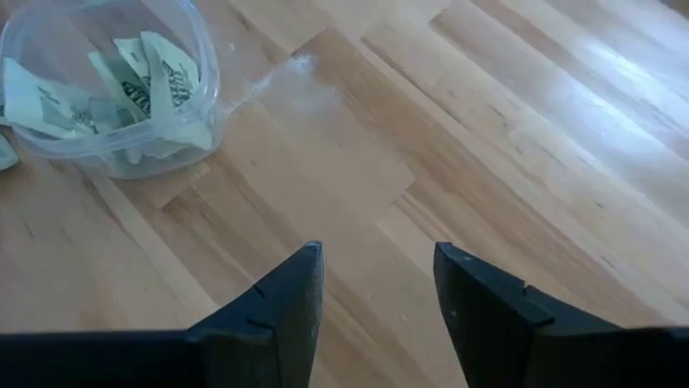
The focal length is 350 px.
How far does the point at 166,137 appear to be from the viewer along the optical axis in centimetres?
17.5

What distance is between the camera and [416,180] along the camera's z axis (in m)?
0.207

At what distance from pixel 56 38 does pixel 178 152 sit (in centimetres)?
11.9

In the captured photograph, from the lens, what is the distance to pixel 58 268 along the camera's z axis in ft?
0.579

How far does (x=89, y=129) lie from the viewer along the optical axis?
0.174 m

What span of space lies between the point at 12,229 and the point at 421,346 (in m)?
0.222

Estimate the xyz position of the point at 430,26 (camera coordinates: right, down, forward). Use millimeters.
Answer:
(57, -120, 248)

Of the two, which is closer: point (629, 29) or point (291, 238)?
point (291, 238)

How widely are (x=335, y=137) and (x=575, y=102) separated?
165 mm

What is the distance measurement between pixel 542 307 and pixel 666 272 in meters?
0.199

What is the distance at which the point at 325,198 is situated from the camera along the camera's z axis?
19.9cm

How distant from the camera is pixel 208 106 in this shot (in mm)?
191

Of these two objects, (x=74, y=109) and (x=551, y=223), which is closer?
(x=74, y=109)

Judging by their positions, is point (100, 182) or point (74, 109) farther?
point (100, 182)

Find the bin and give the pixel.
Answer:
(108, 92)

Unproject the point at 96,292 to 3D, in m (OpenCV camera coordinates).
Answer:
(-0.128, 0.049, 0.174)

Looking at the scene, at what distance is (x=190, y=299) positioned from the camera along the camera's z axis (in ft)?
0.579

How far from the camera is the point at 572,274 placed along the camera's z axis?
0.194 m
